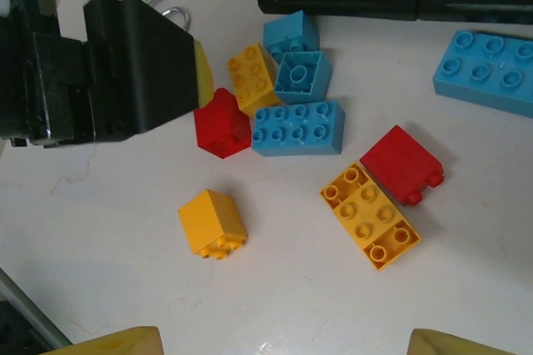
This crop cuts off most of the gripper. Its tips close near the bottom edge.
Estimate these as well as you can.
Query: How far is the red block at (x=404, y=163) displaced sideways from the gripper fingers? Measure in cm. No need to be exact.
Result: right 7
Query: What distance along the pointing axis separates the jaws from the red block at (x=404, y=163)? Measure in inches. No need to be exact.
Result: 5
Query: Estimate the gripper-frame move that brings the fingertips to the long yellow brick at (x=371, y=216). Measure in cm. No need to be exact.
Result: right 5, then down 2, then forward 12
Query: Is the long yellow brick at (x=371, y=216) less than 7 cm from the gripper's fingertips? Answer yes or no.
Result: no
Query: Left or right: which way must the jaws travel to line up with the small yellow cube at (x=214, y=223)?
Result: left
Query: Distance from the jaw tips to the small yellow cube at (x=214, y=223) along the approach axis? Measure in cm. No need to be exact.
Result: 15
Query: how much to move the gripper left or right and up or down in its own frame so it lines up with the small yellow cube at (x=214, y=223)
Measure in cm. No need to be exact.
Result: left 5, then down 4
